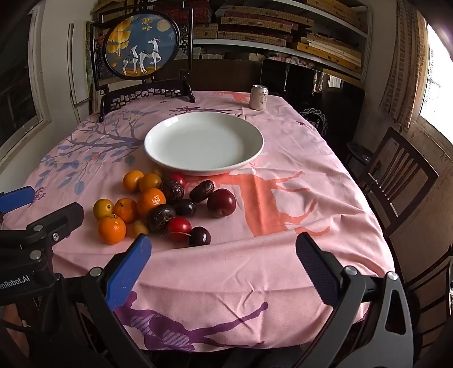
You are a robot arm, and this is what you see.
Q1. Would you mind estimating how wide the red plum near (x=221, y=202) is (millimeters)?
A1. roughly 40 millimeters

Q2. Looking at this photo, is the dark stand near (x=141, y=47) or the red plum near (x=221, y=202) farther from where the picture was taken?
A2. The dark stand is the more distant one.

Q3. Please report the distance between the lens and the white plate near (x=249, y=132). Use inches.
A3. Estimated at 15.6 inches.

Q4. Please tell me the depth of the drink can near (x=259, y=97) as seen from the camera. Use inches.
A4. I'd say 21.9 inches.

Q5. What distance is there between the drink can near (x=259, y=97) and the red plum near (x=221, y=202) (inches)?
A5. That's roughly 19.1 inches.

